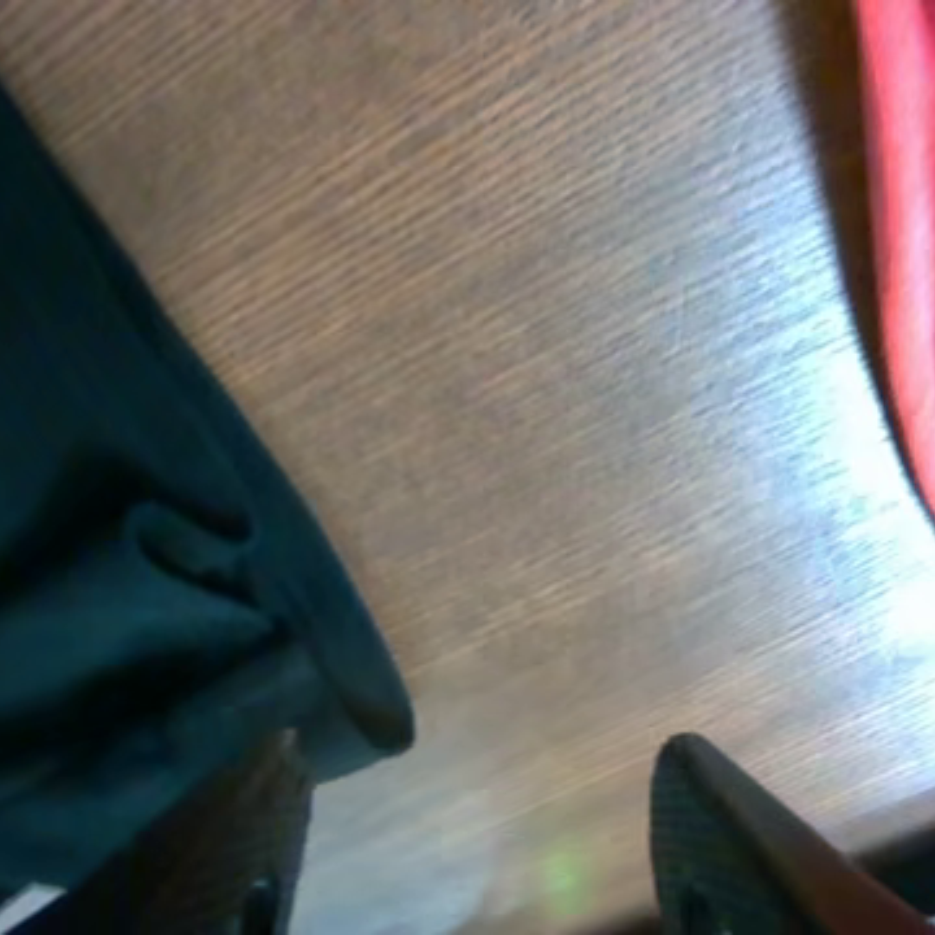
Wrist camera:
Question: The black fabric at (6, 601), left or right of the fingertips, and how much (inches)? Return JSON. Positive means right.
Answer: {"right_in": -4.3}

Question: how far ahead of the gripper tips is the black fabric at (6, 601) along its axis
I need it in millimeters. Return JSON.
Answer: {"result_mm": 92}

